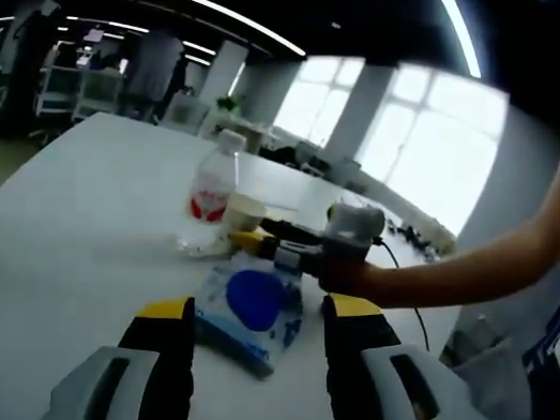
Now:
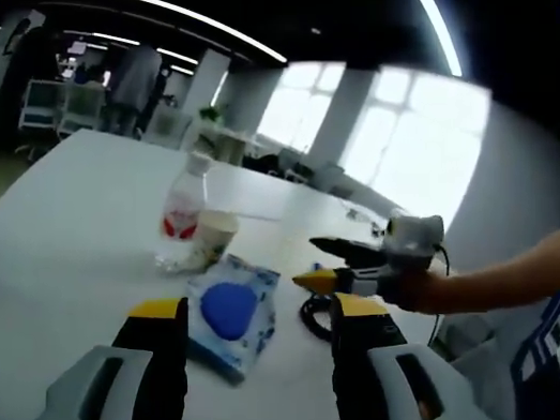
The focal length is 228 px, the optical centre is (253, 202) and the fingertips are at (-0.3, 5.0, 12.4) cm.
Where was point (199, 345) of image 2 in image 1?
[225, 335]
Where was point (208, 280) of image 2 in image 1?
[233, 267]
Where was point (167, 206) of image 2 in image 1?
[195, 186]
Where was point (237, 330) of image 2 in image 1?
[263, 321]
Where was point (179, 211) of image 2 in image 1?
[208, 192]
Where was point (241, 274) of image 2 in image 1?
[267, 263]
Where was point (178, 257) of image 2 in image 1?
[202, 242]
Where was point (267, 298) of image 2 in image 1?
[293, 288]
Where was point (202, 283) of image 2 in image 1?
[227, 270]
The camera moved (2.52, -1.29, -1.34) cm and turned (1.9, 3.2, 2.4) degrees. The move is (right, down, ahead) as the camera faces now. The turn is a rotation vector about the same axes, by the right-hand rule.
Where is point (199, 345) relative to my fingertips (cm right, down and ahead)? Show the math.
In image 1: (225, 335)
Lens distortion: too large to triangulate
Estimated depth ≈ 19.4 cm
Right of the camera ≈ -5.5 cm
Down from the camera ≈ 14.6 cm
Offset = (right, down, depth) − fingertips = (-5.5, 14.6, 19.4) − (-0.3, 5.0, 12.4) = (-5.2, 9.6, 7.0) cm
Would the fingertips close on that exact spot? no
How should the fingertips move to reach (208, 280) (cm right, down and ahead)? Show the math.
In image 1: (233, 267)
Lens distortion: too large to triangulate
Estimated depth ≈ 31.5 cm
Right of the camera ≈ -6.6 cm
Down from the camera ≈ 11.4 cm
Offset = (right, down, depth) − fingertips = (-6.6, 11.4, 31.5) − (-0.3, 5.0, 12.4) = (-6.3, 6.4, 19.1) cm
Would the fingertips close on that exact spot? no
